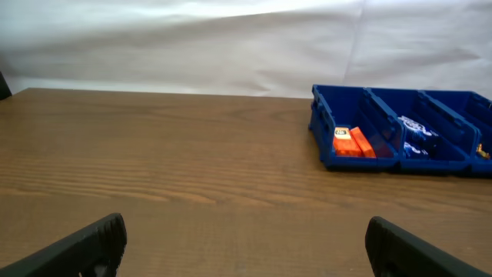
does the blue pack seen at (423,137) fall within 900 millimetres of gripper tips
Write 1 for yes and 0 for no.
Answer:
1
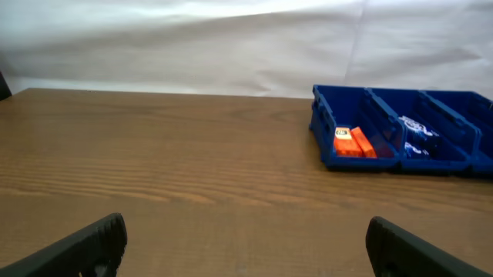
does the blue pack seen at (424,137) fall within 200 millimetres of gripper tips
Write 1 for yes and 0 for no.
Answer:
0
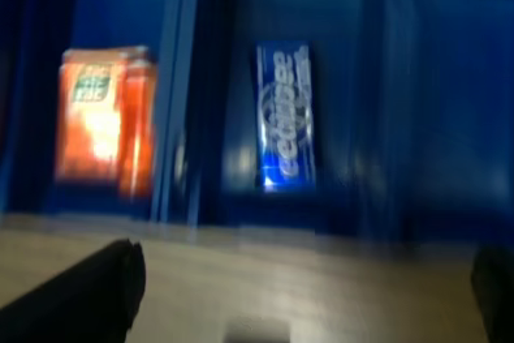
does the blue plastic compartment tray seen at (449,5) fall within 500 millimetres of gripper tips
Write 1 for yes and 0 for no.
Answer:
1
